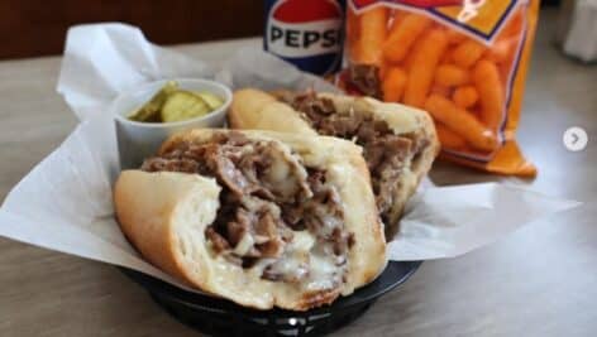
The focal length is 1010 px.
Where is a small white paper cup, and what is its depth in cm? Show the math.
Pixel: (158, 131)
Endpoints: (116, 136), (229, 90)
Size in the image = sqrt((229 - 116)**2 + (136 - 90)**2) = 122 px
Physical size ~ 7.4 cm
Depth = focal length * physical size / size in the image = 1010 * 7.4 / 122 = 61.3 cm
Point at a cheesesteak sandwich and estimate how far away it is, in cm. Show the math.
Pixel: (256, 217)
Endpoints: (114, 195), (382, 235)
Size in the image = sqrt((382 - 114)**2 + (235 - 195)**2) = 271 px
Physical size ~ 13.0 cm
Depth = focal length * physical size / size in the image = 1010 * 13.0 / 271 = 48.5 cm
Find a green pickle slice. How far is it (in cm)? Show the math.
Pixel: (184, 106)
Endpoints: (162, 110), (208, 104)
Size in the image = sqrt((208 - 162)**2 + (110 - 104)**2) = 46 px
Physical size ~ 2.8 cm
Depth = focal length * physical size / size in the image = 1010 * 2.8 / 46 = 61.5 cm
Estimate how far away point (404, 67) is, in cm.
64.7
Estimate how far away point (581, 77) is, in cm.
81.1
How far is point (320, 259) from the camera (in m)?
0.49
